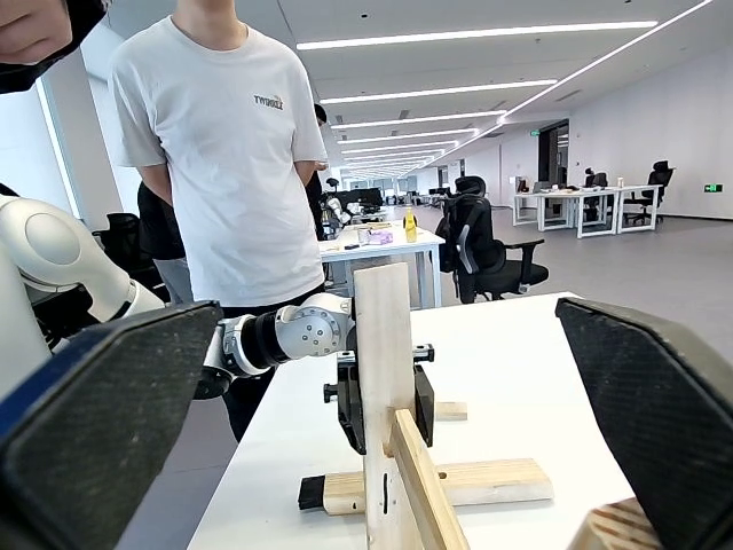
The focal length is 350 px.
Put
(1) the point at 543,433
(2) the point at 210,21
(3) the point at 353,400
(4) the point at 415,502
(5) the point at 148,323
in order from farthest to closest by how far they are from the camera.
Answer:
(2) the point at 210,21 → (1) the point at 543,433 → (3) the point at 353,400 → (4) the point at 415,502 → (5) the point at 148,323

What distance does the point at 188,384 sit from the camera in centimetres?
8.1

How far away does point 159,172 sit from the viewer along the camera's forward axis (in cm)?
82.5

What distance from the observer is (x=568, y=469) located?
1.178ft

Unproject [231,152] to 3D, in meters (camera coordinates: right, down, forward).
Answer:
(-0.340, -0.320, 0.804)

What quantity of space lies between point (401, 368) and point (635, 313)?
175 mm

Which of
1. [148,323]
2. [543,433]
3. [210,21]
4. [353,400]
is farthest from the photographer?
[210,21]

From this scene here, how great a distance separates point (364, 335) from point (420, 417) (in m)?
0.07

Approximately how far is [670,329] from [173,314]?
0.323 ft

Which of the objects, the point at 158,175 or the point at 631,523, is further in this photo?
the point at 158,175

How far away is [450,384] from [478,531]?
0.774 ft

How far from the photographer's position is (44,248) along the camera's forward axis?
0.859ft

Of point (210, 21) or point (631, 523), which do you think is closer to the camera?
point (631, 523)

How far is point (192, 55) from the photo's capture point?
2.439 ft

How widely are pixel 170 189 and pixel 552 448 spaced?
94.4cm

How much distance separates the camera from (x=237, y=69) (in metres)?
0.78

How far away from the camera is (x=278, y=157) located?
0.85 m

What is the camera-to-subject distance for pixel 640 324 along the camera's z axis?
0.211 feet

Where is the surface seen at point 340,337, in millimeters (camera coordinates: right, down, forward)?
(-40, 48, 364)

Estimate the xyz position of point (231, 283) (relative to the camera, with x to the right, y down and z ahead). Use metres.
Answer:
(-0.369, -0.020, 0.871)

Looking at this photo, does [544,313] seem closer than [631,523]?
No

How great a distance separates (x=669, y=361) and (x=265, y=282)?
0.89 meters

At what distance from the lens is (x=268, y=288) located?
888mm
